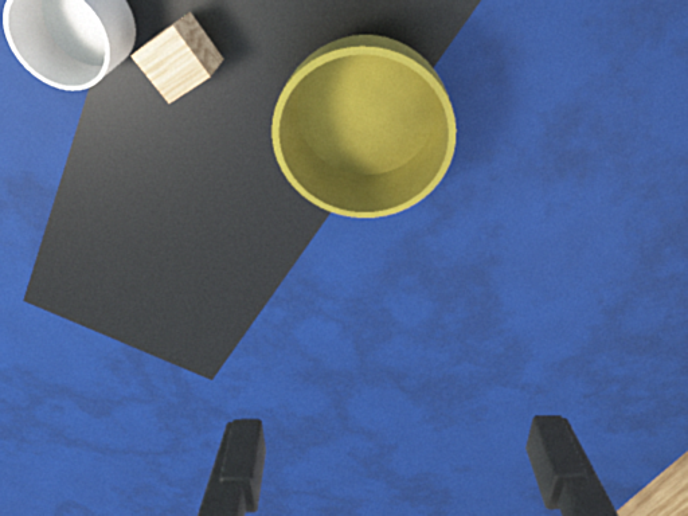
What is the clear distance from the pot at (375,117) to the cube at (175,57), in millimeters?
46
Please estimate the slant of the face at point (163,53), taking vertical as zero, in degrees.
90
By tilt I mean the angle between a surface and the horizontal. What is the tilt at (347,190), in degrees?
82
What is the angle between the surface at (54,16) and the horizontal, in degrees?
0
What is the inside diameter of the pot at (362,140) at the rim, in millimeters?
108
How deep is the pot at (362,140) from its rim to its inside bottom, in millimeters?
44
